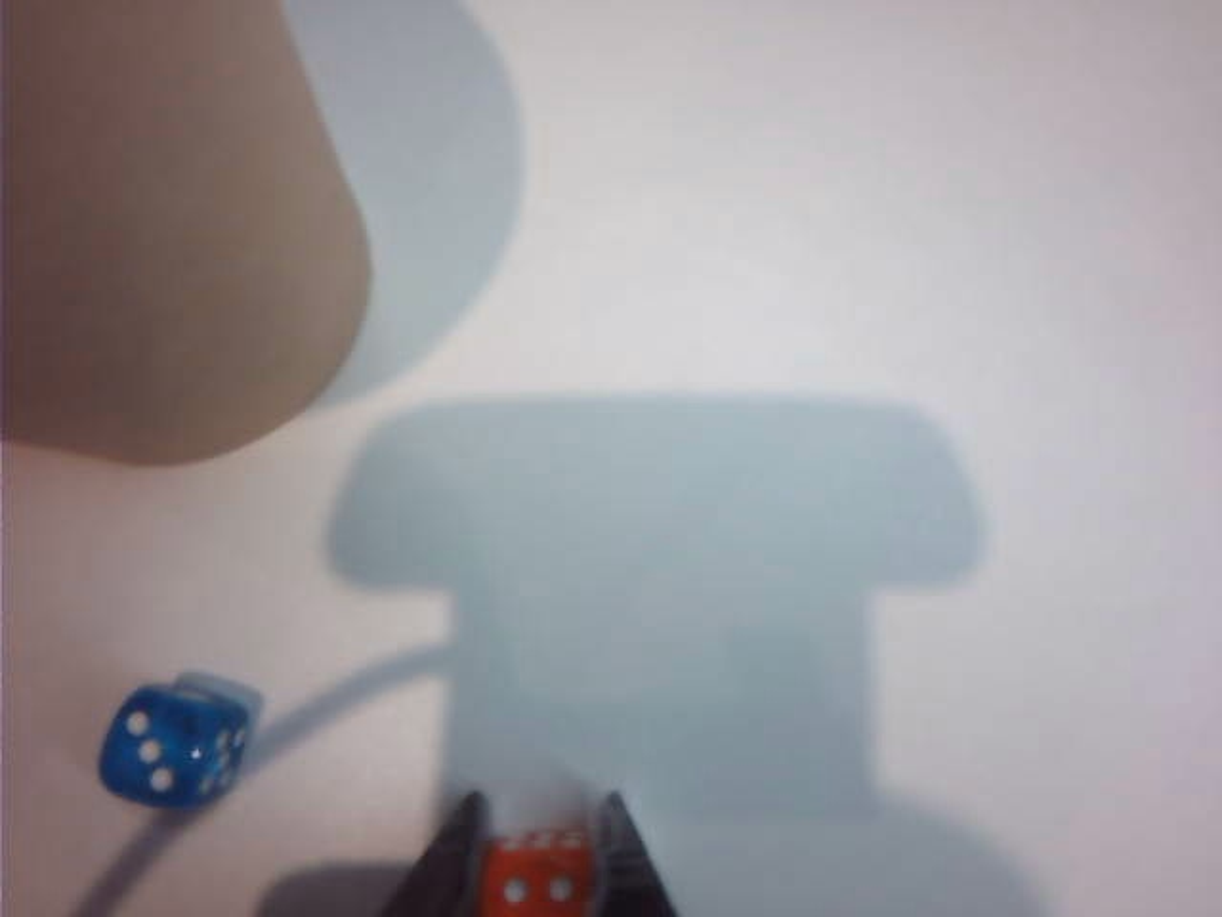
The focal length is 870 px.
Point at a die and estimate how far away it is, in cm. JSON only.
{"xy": [176, 740], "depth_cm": 10.1}
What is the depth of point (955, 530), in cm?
11.6
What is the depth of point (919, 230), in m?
0.125
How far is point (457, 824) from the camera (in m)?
0.086
